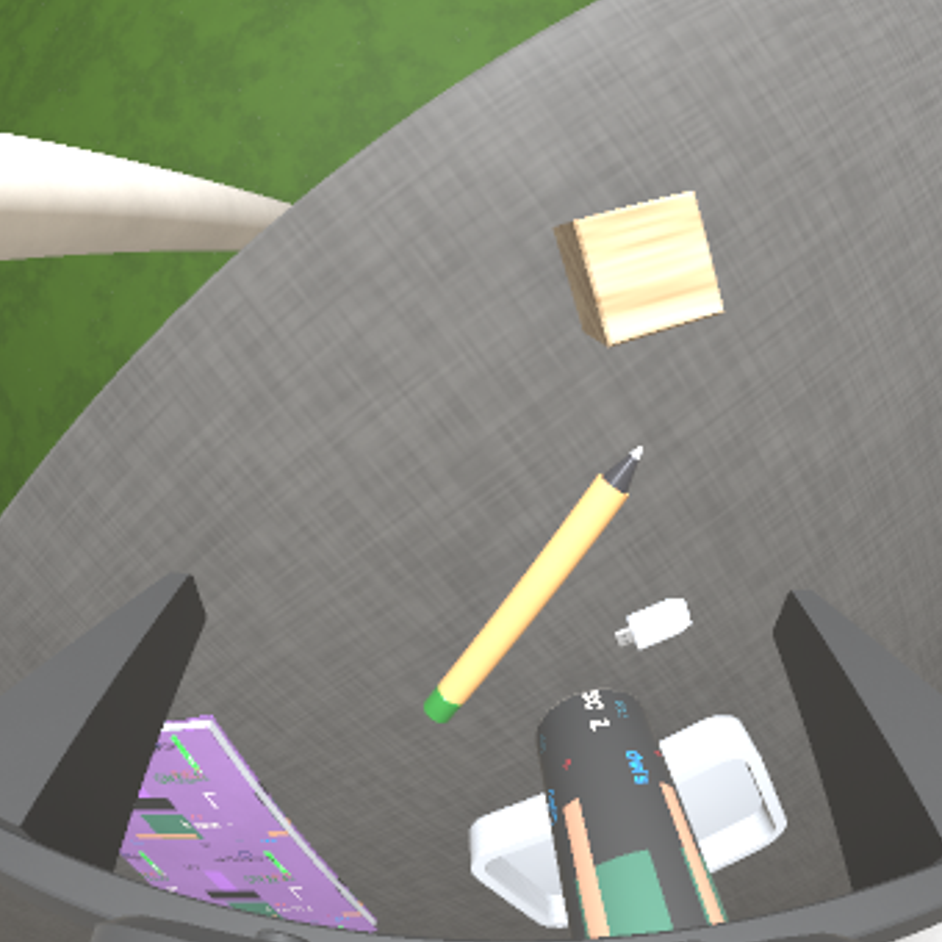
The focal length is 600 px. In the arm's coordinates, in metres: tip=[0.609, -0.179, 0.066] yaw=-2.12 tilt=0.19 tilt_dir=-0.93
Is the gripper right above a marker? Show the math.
Marker: pixel (536, 588)
Spot straight below the gripper: (470, 429)
Gap right in the picture ≈ 0.024 m
Gap up in the picture ≈ -0.057 m
Picture right, in the arm's axes = (cos(yaw), sin(yaw)) = (cos(-2.12), sin(-2.12)) = (-0.522, -0.853)
Picture up, in the arm's axes = (-sin(yaw), cos(yaw)) = (0.853, -0.522)
Move = gap right × picture right + gap up × picture up = 0.024 × (-0.522, -0.853) + (-0.057) × (0.853, -0.522) = (-0.061, 0.009) m
Goal = tip + move = (0.609, -0.179) + (-0.061, 0.009) = (0.548, -0.170) m
Length of the move = √((-0.061)² + 0.009²) = 0.062 m
Lined up (within 0.02 m)? 0.062 ≥ 0.02, so no
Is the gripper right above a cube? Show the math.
Cube: pixel (641, 270)
Spot straight below the gripper: (470, 429)
Gap right in the picture ≈ 0.045 m
Gap up in the picture ≈ 0.058 m
Picture right, in the arm's axes = (cos(yaw), sin(yaw)) = (cos(-2.12), sin(-2.12)) = (-0.522, -0.853)
Picture up, in the arm's axes = (-sin(yaw), cos(yaw)) = (0.853, -0.522)
Move = gap right × picture right + gap up × picture up = 0.045 × (-0.522, -0.853) + 0.058 × (0.853, -0.522) = (0.026, -0.069) m
Goal = tip + move = (0.609, -0.179) + (0.026, -0.069) = (0.635, -0.248) m
Length of the move = √(0.026² + (-0.069)²) = 0.074 m
Lined up (within 0.02 m)? 0.074 ≥ 0.02, so no
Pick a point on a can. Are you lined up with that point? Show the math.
Can: pixel (619, 821)
Spot straight below the gripper: (470, 429)
Gap right in the picture ≈ 0.050 m
Gap up in the picture ≈ -0.117 m
Picture right, in the arm's axes = (cos(yaw), sin(yaw)) = (cos(-2.12), sin(-2.12)) = (-0.522, -0.853)
Picture up, in the arm's axes = (-sin(yaw), cos(yaw)) = (0.853, -0.522)
Move = gap right × picture right + gap up × picture up = 0.050 × (-0.522, -0.853) + (-0.117) × (0.853, -0.522) = (-0.126, 0.018) m
Goal = tip + move = (0.609, -0.179) + (-0.126, 0.018) = (0.483, -0.161) m
Length of the move = √((-0.126)² + 0.018²) = 0.127 m
Lined up (within 0.02 m)? 0.127 ≥ 0.02, so no
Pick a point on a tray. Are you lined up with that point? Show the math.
Tray: pixel (707, 799)
Spot straight below the gripper: (470, 429)
Gap right in the picture ≈ 0.135 m
Gap up in the picture ≈ -0.214 m
Picture right, in the arm's axes = (cos(yaw), sin(yaw)) = (cos(-2.12), sin(-2.12)) = (-0.522, -0.853)
Picture up, in the arm's axes = (-sin(yaw), cos(yaw)) = (0.853, -0.522)
Move = gap right × picture right + gap up × picture up = 0.135 × (-0.522, -0.853) + (-0.214) × (0.853, -0.522) = (-0.253, -0.003) m
Goal = tip + move = (0.609, -0.179) + (-0.253, -0.003) = (0.356, -0.182) m
Length of the move = √((-0.253)² + (-0.003)²) = 0.253 m
Lined up (within 0.02 m)? 0.253 ≥ 0.02, so no
